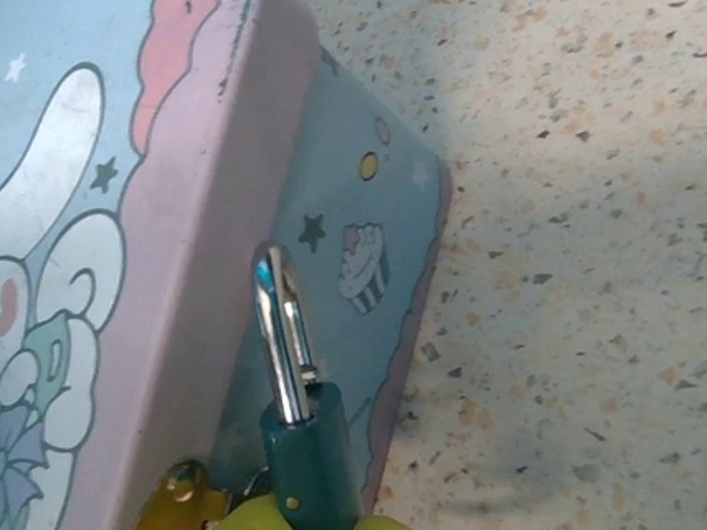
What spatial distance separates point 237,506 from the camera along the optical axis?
0.10m

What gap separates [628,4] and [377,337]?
0.09 metres

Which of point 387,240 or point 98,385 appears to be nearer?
point 98,385

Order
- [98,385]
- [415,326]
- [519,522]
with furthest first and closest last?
[415,326] → [519,522] → [98,385]

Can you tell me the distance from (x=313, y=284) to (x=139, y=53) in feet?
0.15

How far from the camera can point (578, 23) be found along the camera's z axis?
0.15 metres

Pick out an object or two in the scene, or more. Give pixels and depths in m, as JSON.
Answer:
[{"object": "pale blue rounded tin", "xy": [4, 288], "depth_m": 0.104}]

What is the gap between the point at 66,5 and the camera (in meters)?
0.12

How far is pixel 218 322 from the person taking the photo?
0.09 metres

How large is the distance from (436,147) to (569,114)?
30 millimetres

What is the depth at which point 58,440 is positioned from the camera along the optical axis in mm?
86

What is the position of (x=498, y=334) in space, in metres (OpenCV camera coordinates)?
(0.030, 0.015, 0.137)

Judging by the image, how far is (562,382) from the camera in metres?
0.13

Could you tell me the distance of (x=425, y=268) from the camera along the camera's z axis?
0.475 ft

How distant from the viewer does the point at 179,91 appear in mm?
92

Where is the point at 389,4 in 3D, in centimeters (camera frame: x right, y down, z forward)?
(0.9, -6.9, 17.8)

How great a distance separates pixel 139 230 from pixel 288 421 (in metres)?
0.03

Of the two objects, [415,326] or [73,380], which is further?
[415,326]
